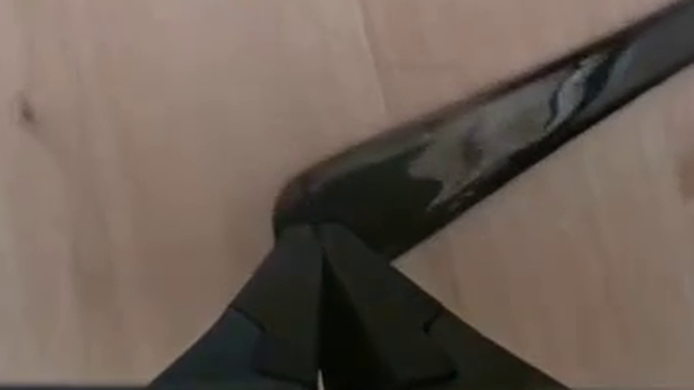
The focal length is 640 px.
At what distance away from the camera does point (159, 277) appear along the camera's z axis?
116 mm

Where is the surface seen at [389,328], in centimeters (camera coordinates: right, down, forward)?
(0.4, 1.4, 7.0)

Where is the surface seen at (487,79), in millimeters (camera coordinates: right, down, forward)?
(24, -21, 115)

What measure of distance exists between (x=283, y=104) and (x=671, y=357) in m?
0.082

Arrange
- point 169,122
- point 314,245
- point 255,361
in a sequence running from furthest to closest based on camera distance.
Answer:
point 169,122 > point 314,245 > point 255,361

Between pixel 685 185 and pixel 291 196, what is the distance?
0.069 meters

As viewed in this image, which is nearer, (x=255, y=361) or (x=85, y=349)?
(x=255, y=361)

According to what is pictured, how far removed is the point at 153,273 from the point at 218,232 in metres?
0.015

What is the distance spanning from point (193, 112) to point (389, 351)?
6.5 cm

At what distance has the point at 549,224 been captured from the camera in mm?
119

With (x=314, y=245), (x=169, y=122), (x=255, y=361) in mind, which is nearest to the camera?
(x=255, y=361)

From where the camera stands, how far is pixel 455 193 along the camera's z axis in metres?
0.114

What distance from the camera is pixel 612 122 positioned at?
0.117m

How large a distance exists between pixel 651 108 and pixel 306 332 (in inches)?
3.16

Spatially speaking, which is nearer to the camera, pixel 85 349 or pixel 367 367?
pixel 367 367

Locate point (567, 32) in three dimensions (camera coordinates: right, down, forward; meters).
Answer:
(0.038, -0.028, 0.115)

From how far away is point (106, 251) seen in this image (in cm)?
11.5

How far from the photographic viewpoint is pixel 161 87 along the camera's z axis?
0.112 metres

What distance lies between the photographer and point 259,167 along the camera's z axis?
0.376 ft

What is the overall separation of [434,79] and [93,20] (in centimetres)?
6.3

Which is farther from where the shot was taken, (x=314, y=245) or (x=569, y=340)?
(x=569, y=340)

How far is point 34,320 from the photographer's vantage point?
116 millimetres

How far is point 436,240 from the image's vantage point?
0.386 ft
